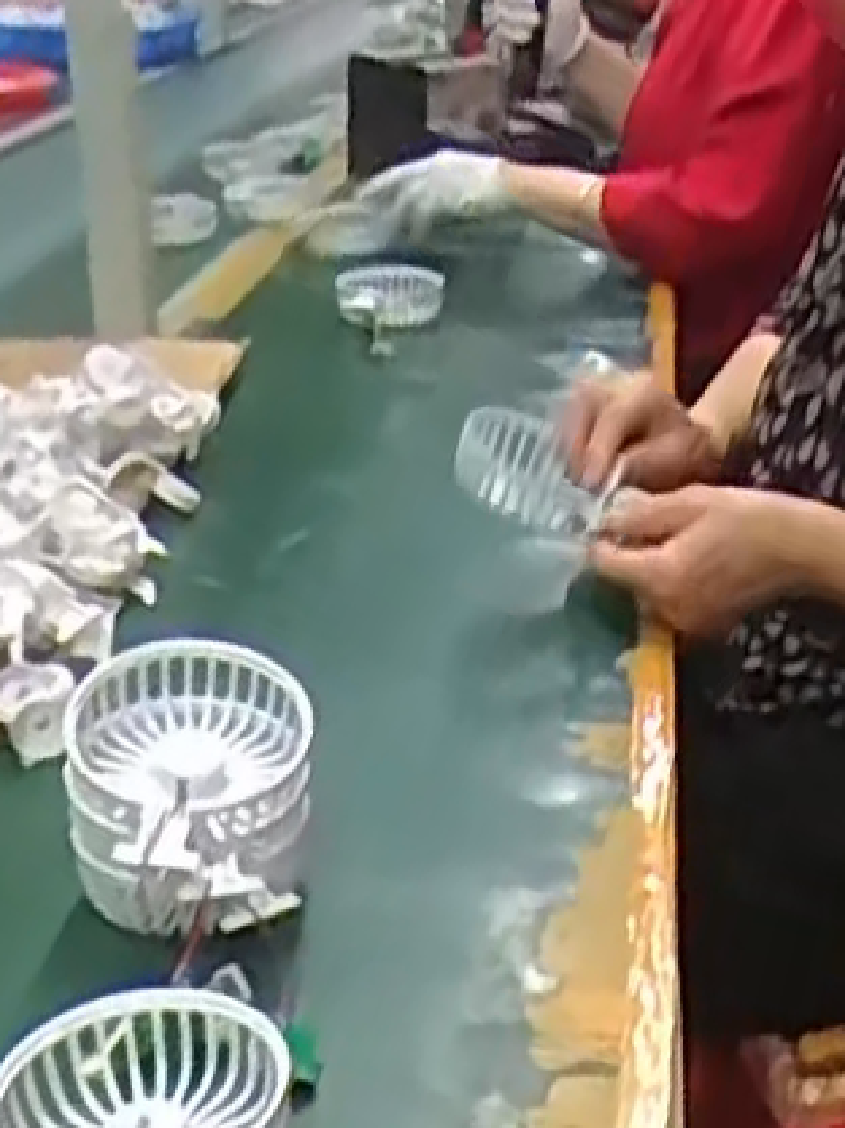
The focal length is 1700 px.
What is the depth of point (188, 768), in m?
0.605
